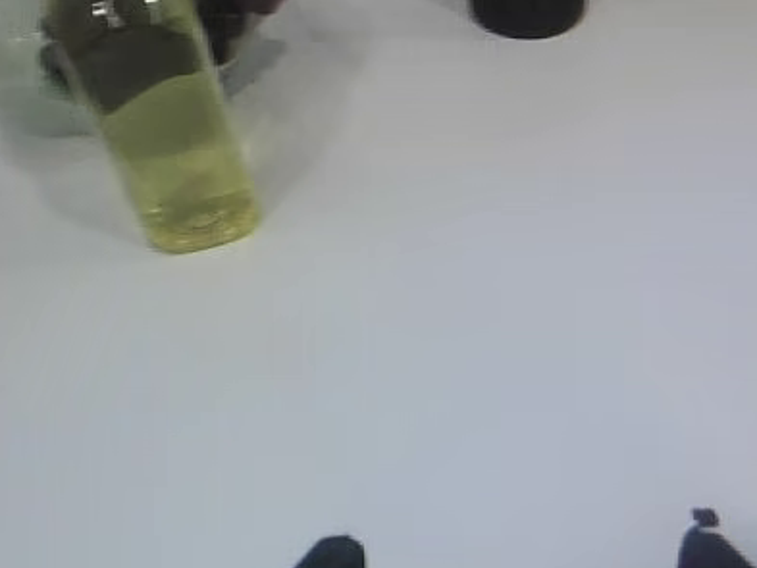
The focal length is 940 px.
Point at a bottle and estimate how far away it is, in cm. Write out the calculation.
Location: (122, 24)
Edge pixels: (78, 97), (208, 55)
Span in pixels = √((208 - 78)² + (97 - 55)²) = 137 px
Real span ≈ 6.0 cm
Depth = focal length · real span / span in pixels = 940 · 6.0 / 137 = 41.2 cm
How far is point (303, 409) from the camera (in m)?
0.431
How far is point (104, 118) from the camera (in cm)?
43.1
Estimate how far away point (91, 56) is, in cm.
40.5
